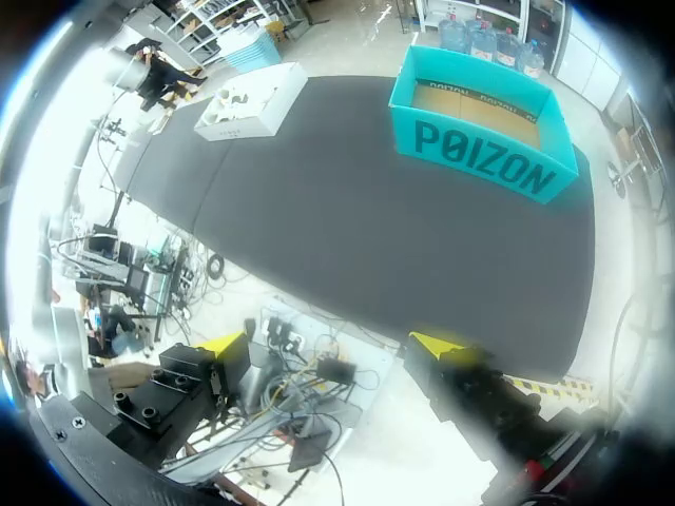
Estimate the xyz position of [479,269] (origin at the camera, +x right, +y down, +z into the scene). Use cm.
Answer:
(29.9, 2.8, 37.6)

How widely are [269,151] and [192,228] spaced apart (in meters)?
0.374

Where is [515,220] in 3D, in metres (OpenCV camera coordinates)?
(0.403, -0.076, 0.358)

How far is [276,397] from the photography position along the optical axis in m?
0.981

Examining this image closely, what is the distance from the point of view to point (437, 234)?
16.37 inches

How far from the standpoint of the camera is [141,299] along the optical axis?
55.80 inches

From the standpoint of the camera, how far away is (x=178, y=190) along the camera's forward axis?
2.468ft

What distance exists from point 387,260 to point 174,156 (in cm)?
111.9

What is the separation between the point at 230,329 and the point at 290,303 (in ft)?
2.011

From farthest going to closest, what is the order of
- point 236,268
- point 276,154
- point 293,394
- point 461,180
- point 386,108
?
point 236,268 > point 293,394 > point 276,154 > point 386,108 > point 461,180

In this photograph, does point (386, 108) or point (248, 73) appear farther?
point (248, 73)

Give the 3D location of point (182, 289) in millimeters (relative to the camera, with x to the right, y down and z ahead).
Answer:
(-1321, 303, 1663)

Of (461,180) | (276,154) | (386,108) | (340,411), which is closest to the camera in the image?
(461,180)

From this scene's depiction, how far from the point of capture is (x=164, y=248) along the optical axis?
1.757 meters

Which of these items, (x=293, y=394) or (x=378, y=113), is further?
(x=293, y=394)

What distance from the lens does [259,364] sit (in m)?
1.014

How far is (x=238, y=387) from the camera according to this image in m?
0.997

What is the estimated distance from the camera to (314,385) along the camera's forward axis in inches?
41.44

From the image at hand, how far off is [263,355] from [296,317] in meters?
0.296

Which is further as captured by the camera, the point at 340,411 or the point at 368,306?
the point at 340,411

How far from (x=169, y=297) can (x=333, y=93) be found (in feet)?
6.886

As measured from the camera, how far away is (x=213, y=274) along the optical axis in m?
1.585

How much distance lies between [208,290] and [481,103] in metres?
1.962
